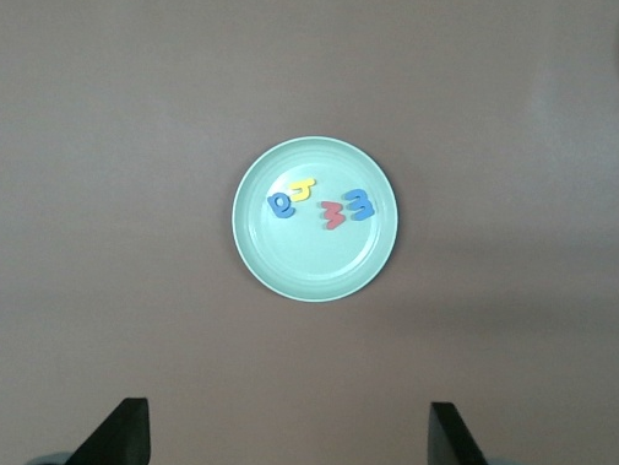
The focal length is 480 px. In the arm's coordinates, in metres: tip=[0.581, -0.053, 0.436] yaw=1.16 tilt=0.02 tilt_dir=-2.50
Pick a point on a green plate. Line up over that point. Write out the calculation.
Green plate: at (311, 255)
Spot straight below the gripper: (319, 269)
Error right in the picture ~ -0.009 m
Error up in the picture ~ 0.017 m
Picture right, in the arm's axes = (cos(yaw), sin(yaw)) = (cos(1.16), sin(1.16)) = (0.399, 0.917)
Picture up, in the arm's axes = (-sin(yaw), cos(yaw)) = (-0.917, 0.399)
Move = error right * picture right + error up * picture up = -0.009 * (0.399, 0.917) + 0.017 * (-0.917, 0.399) = (-0.019, -0.001) m
Goal = tip + move = (0.581, -0.053) + (-0.019, -0.001) = (0.562, -0.054) m
Length of the move = sqrt((-0.019)**2 + (-0.001)**2) = 0.019 m
Lined up to begin with (within 0.02 m)? 0.019 < 0.02, so yes
